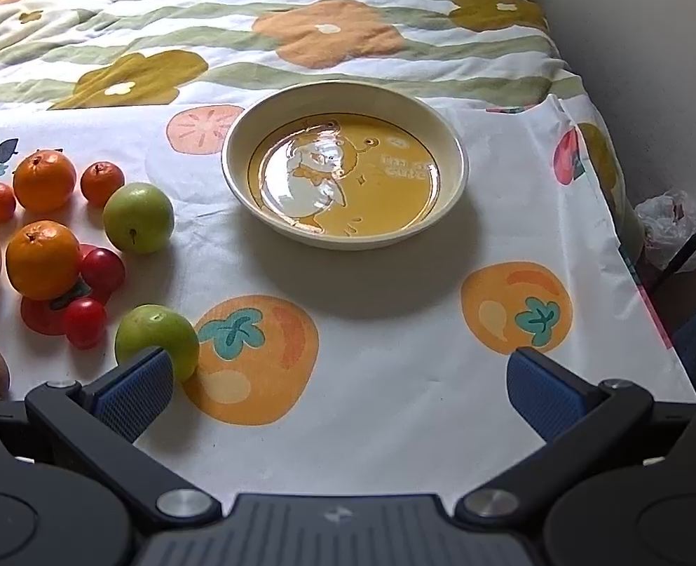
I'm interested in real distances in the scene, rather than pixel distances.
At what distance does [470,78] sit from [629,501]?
0.904 metres

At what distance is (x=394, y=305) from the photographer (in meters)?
0.372

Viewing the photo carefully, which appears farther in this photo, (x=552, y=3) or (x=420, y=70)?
(x=552, y=3)

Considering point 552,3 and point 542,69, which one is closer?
point 542,69

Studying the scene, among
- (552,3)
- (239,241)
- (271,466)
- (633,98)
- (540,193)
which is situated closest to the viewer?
(271,466)

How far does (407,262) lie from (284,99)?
0.195 metres

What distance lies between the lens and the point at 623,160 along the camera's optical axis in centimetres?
102.3

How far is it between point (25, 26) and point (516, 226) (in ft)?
3.713

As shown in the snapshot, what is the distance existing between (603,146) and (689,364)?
0.455m

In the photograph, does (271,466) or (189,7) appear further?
(189,7)

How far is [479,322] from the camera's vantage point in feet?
1.205

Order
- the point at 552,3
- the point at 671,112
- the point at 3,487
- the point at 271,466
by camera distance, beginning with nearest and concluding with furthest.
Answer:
the point at 3,487 → the point at 271,466 → the point at 671,112 → the point at 552,3

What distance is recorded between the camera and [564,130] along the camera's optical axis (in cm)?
47.0

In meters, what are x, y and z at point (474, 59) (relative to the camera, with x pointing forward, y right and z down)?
(0.892, 0.239, -0.410)

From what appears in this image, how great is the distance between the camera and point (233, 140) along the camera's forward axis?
0.414 meters

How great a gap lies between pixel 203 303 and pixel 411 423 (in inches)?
6.51

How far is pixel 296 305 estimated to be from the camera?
0.367m

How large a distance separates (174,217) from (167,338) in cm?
11.2

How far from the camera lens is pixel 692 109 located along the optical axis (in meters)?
0.771

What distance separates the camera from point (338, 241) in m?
0.356

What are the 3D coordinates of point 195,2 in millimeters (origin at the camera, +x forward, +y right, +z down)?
(991, -333, -607)

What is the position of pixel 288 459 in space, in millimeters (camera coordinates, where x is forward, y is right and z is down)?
(302, -35, 107)

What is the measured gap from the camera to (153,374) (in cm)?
11.7
